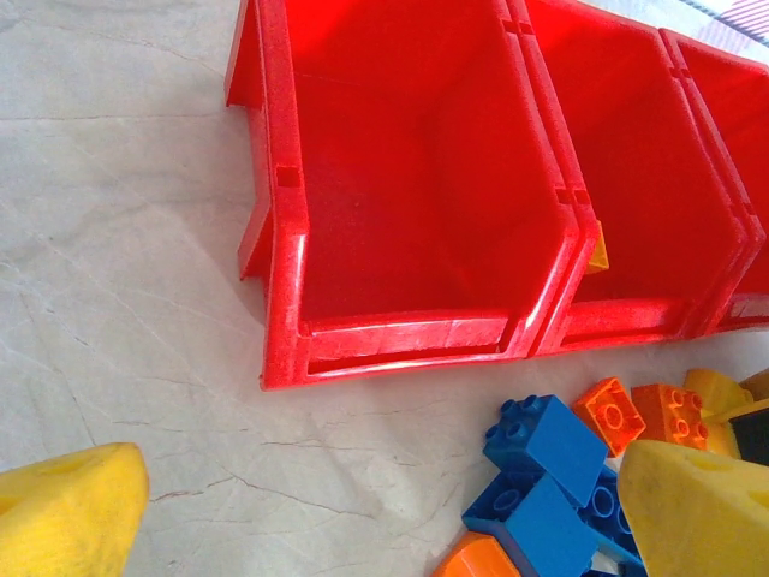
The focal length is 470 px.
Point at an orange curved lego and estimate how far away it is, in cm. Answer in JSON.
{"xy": [476, 555], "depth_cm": 19.3}
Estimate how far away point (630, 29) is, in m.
0.265
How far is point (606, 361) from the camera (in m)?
0.280
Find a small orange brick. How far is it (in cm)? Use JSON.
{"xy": [668, 409], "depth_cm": 26.1}
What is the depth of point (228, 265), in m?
0.205
